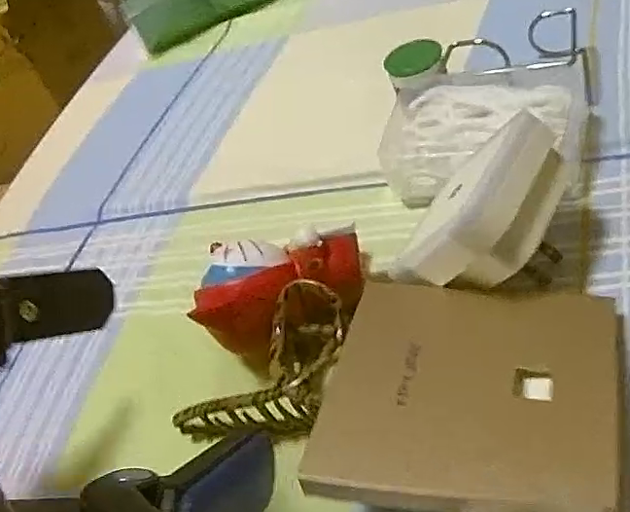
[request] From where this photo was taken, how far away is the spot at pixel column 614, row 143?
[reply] about 29.6 cm
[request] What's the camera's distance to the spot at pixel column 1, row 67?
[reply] about 112.2 cm
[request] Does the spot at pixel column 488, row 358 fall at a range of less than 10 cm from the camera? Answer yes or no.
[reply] no
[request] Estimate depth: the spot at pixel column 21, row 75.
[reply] about 112.6 cm
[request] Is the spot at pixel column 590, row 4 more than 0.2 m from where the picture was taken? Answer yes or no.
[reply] yes
